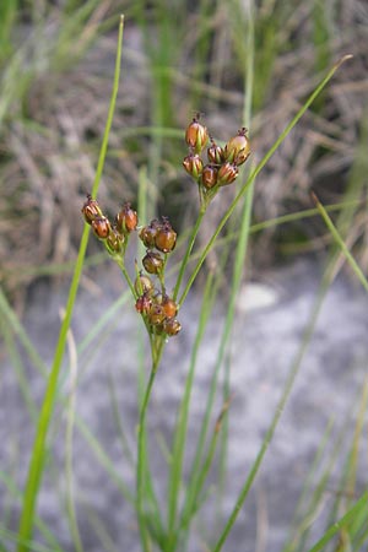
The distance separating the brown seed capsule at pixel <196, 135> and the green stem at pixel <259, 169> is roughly 0.9 centimeters.
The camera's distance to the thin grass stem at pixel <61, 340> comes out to 12.1 centimeters.
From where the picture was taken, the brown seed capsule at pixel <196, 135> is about 10.2 centimeters away.
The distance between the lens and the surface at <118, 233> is 10.5 centimeters.
